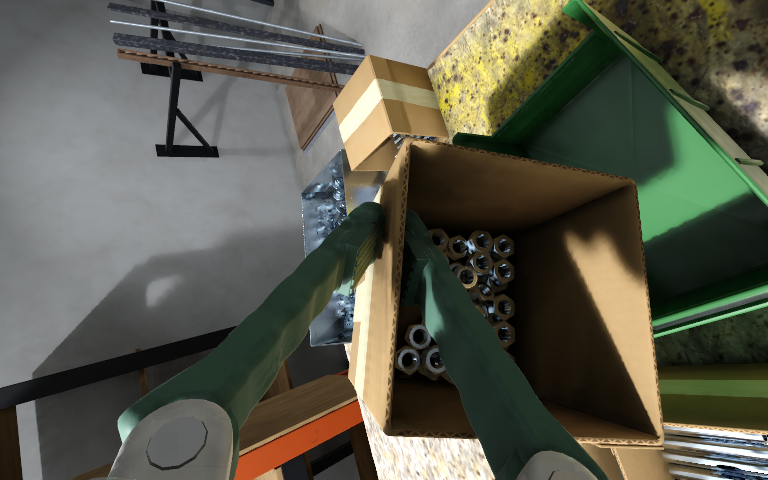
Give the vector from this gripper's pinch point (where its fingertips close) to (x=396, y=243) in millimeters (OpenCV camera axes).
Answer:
(5, 5, -45)

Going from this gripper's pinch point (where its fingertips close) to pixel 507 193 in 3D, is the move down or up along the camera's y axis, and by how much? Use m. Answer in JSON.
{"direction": "up", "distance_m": 0.021}

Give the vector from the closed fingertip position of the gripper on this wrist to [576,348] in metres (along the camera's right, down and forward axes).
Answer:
(0.102, 0.061, 0.005)

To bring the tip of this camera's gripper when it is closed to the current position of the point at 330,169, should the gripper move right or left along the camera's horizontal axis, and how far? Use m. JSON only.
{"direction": "left", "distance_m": 0.101}

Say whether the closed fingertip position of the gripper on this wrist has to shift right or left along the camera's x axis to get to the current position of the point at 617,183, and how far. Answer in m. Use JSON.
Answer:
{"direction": "right", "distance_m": 0.111}

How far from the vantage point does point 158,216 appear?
2.449 meters

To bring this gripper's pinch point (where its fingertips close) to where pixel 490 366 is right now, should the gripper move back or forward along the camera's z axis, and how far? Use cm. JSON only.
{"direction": "back", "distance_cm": 7.9}

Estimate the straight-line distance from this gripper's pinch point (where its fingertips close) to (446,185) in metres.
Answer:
0.042

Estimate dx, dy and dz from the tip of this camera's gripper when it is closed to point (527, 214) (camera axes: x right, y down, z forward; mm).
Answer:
(89, -12, 35)

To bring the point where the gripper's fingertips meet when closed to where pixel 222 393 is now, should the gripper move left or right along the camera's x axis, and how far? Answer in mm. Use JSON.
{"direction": "left", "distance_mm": 35}

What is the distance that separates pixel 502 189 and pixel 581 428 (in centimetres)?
11.2

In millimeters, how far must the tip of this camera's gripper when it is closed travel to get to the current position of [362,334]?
57

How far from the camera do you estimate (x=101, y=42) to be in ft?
8.461

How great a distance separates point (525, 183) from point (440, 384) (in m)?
0.139

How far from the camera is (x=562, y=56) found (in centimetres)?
37.7

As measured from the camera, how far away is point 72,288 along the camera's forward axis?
208.2 centimetres

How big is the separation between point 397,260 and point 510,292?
15.3 cm

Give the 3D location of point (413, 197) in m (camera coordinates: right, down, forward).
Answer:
(0.017, -0.025, 0.201)

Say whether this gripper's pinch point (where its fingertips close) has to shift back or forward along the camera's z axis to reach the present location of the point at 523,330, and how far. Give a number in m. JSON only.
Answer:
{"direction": "forward", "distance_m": 0.052}

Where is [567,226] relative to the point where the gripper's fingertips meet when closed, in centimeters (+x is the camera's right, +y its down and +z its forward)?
(10.8, -0.4, 2.4)
